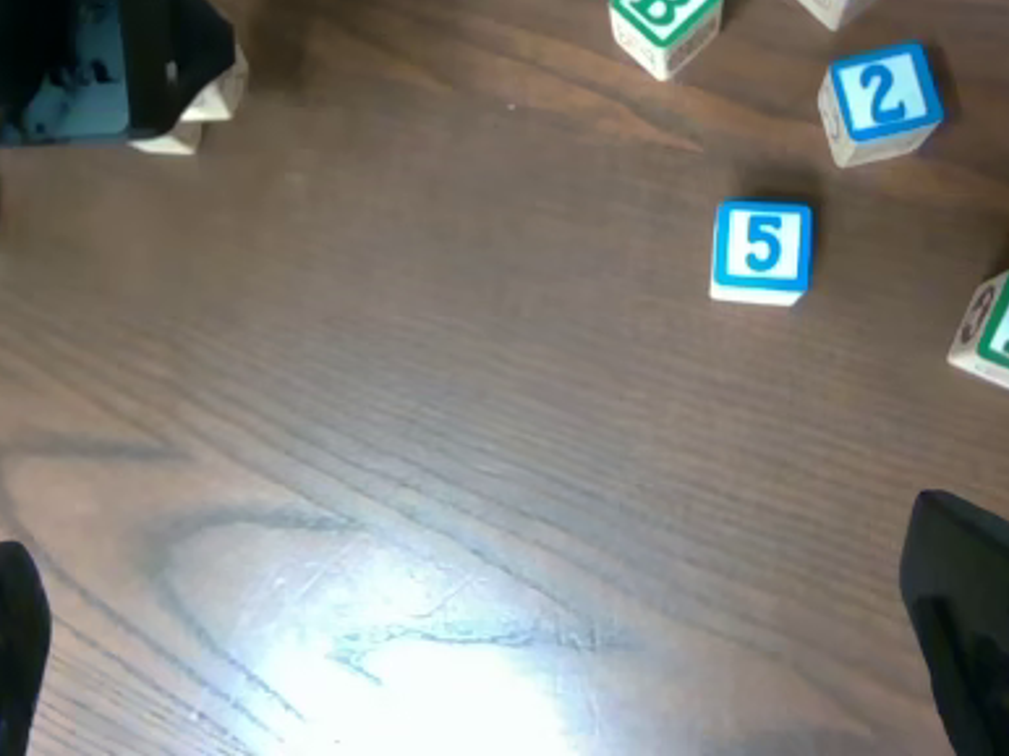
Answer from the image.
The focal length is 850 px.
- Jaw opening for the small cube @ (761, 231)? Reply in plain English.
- About 3.0 cm across.
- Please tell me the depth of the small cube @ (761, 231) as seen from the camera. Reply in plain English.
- Roughly 28.1 cm.
